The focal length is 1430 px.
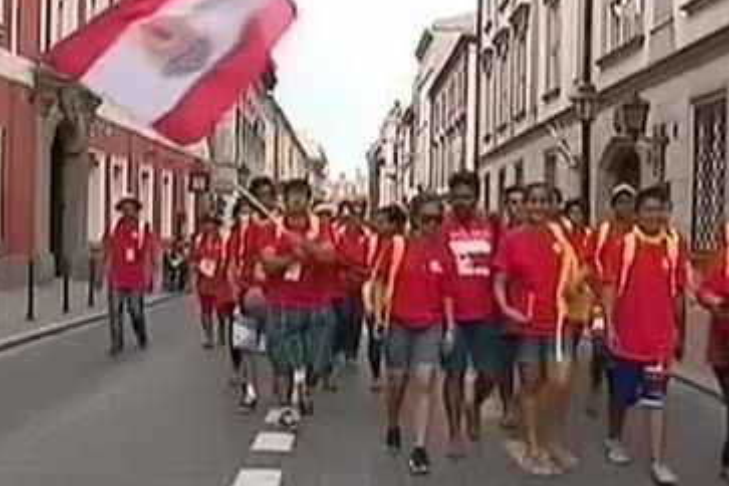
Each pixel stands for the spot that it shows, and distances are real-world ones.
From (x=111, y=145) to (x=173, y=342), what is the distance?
22822mm

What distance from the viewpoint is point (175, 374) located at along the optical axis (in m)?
14.9

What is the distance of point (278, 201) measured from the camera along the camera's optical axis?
11.8 meters

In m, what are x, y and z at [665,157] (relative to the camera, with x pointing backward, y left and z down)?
(-25.93, -5.38, -1.52)

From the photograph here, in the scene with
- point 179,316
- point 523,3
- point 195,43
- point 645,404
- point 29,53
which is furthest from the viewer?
point 523,3

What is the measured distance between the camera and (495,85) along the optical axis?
53.2 meters

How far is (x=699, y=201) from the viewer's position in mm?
23963

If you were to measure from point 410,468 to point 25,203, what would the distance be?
23.3 metres

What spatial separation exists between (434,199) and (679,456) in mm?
2477

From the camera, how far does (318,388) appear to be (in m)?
13.6

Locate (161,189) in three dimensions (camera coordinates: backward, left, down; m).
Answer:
(-50.94, 7.23, -1.90)

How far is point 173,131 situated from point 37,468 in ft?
8.14

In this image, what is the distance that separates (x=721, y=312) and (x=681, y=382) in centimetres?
681

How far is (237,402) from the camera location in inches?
489

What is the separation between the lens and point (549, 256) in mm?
9269

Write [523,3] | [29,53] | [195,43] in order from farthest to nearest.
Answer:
[523,3] > [29,53] > [195,43]

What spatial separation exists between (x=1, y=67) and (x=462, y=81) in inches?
1564

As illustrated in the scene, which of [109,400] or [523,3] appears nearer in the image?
[109,400]

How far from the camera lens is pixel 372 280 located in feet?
34.9

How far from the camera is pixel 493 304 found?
9998 mm

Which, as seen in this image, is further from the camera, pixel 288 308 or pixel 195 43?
pixel 288 308

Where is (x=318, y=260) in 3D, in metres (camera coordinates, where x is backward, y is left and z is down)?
(-10.84, 0.35, 0.13)
